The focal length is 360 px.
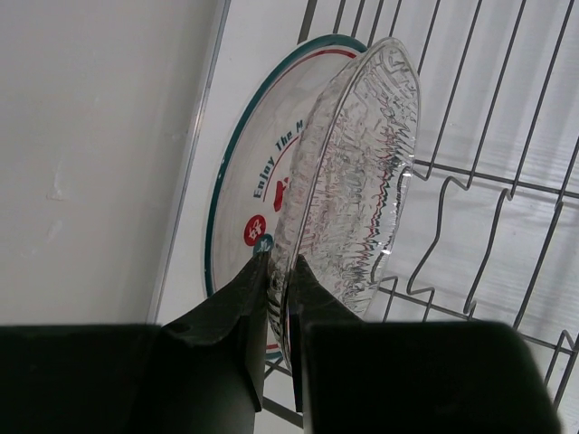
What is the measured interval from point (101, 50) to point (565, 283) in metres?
0.428

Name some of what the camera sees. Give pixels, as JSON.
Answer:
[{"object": "clear transparent plate", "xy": [357, 172]}, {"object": "black wire dish rack", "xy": [493, 195]}]

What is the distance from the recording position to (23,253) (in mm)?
290

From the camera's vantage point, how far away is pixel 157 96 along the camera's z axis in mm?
378

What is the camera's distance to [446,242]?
0.295m

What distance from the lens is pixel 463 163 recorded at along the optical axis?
0.957ft

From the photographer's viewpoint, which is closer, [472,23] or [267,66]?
[472,23]

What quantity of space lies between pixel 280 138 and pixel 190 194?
0.222 meters

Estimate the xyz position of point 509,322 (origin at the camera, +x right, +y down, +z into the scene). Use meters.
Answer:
(0.173, 0.080, 0.279)

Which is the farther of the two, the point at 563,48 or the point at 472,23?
the point at 472,23

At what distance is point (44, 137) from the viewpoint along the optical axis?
0.927ft

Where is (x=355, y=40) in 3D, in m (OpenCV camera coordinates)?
(0.034, -0.097, 0.188)

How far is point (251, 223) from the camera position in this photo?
193mm

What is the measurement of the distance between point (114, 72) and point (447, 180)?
313mm

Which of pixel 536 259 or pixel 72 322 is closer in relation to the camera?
pixel 536 259

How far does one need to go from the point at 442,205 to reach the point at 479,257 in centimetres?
5.1

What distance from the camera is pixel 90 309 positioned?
37.0cm

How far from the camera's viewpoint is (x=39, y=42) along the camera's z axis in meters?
0.262
